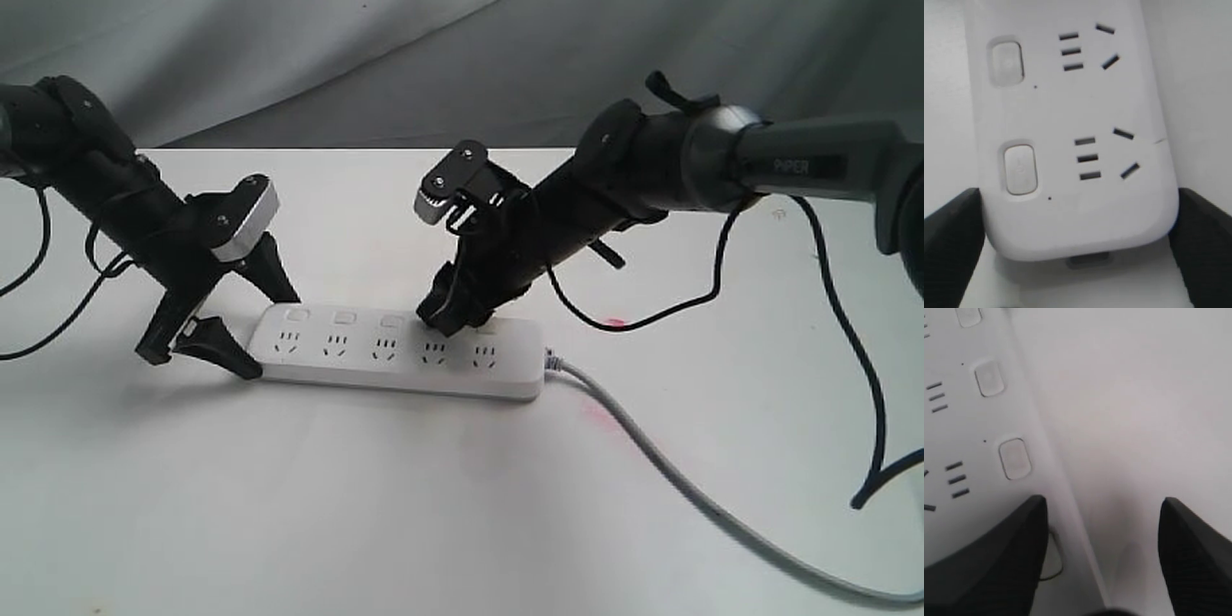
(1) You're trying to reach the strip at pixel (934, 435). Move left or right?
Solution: Left
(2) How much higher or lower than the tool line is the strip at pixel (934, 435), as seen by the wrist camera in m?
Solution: 0.032 metres up
